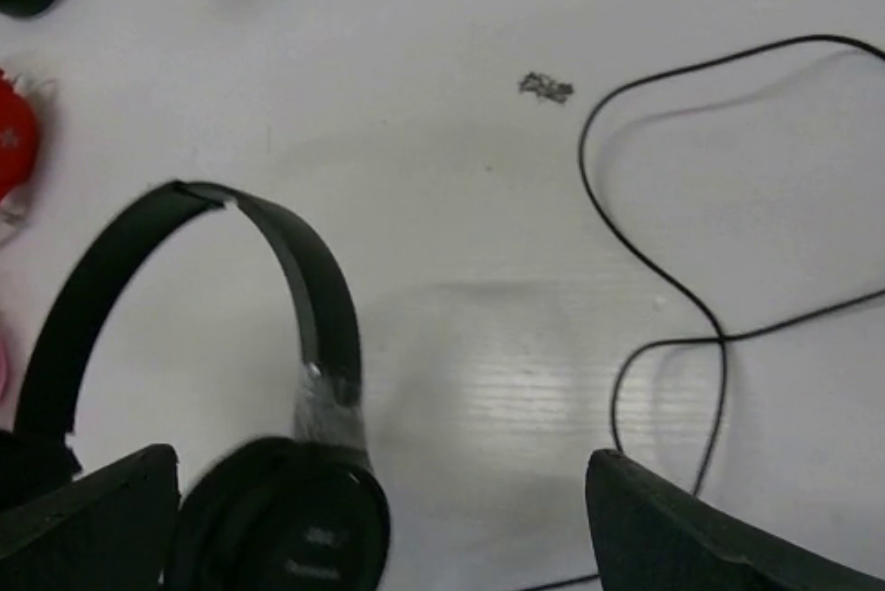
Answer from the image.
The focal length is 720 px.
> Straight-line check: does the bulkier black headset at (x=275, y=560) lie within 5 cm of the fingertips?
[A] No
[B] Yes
A
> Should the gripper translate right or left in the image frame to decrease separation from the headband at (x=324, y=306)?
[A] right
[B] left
B
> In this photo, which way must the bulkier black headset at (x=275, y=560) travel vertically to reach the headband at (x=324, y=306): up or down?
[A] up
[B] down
A
